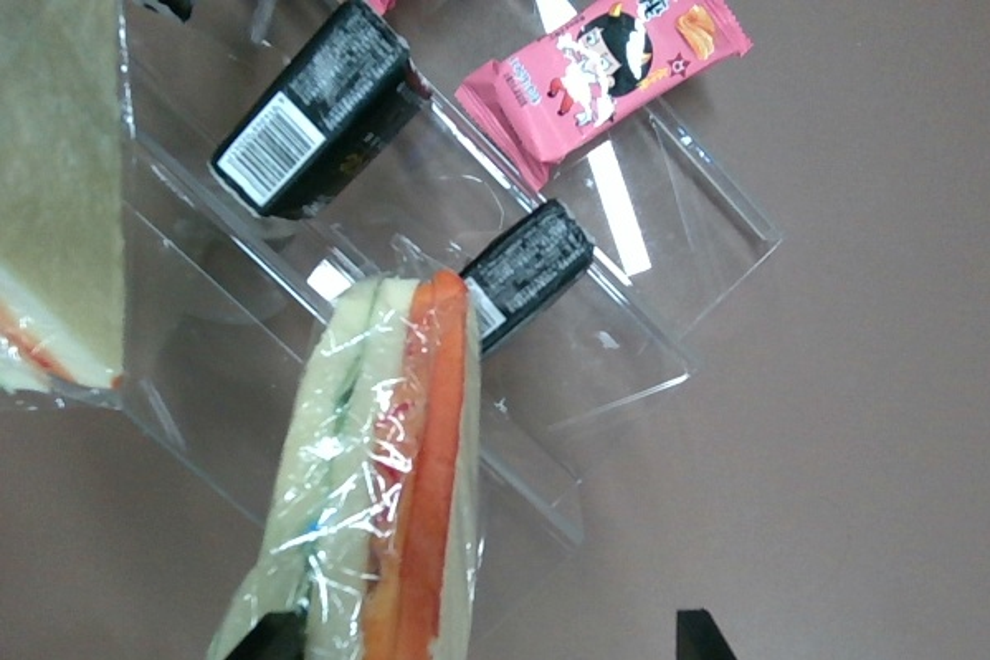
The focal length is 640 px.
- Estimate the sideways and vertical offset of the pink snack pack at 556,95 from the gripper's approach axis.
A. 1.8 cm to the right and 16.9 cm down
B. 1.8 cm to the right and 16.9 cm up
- B
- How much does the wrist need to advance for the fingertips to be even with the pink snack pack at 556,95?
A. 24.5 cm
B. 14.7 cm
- B
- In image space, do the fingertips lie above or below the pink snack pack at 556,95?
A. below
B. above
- A
